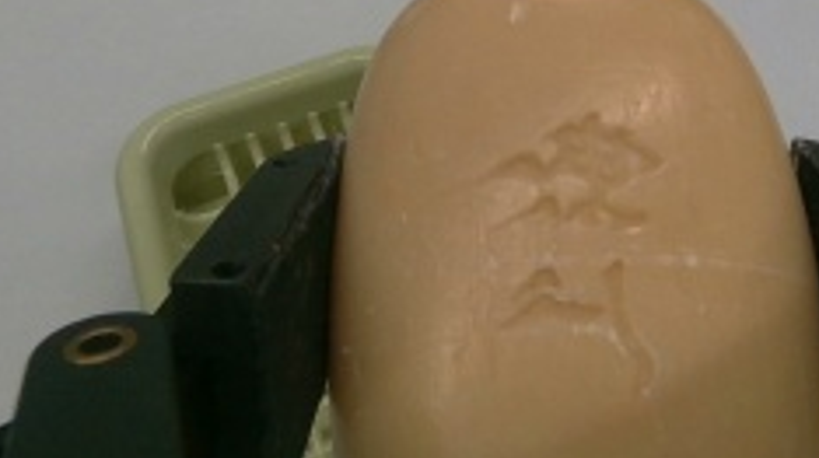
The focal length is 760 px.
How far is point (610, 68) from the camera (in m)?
0.086
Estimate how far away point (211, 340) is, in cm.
6.7
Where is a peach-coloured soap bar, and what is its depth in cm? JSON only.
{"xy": [582, 375], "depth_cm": 7.1}
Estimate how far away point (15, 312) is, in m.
0.198
